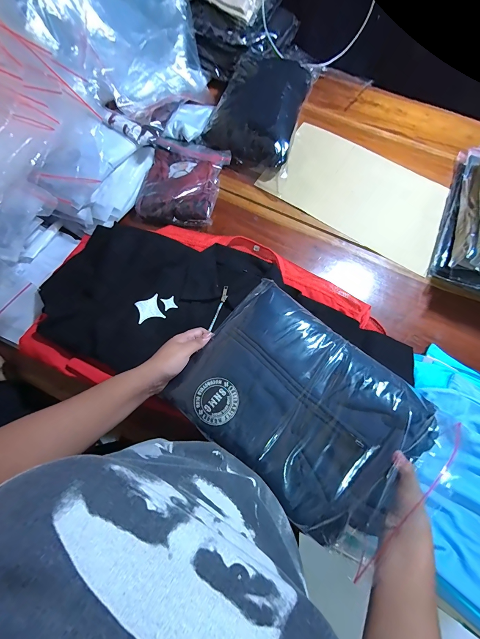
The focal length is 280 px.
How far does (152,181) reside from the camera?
65.4 cm

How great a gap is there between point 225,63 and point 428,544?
107.0 centimetres

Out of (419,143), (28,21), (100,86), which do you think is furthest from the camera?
(419,143)

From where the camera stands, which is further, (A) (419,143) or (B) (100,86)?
(A) (419,143)

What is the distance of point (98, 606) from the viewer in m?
0.147

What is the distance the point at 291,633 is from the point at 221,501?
0.129 m

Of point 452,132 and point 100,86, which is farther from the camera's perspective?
point 452,132

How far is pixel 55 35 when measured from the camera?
1.732 ft

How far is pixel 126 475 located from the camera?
215 millimetres

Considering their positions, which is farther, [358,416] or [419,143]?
[419,143]

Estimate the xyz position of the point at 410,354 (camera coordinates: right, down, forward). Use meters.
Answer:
(0.321, 0.066, 0.531)

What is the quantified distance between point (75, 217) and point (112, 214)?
0.073 meters

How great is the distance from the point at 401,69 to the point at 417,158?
25.7cm

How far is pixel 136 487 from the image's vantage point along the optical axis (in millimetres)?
207

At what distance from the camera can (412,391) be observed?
392 millimetres

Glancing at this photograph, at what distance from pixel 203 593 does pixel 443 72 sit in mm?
1163

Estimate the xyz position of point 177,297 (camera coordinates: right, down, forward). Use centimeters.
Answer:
(-11.6, -4.2, 52.9)

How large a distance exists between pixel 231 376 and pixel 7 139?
54.9 centimetres

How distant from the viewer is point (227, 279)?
55.0cm

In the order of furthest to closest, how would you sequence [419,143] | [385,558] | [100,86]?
[419,143], [100,86], [385,558]

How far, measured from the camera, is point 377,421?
37.4 cm

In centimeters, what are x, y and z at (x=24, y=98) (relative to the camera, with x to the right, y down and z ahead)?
(-37.1, -38.0, 48.6)

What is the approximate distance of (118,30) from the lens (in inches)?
23.51
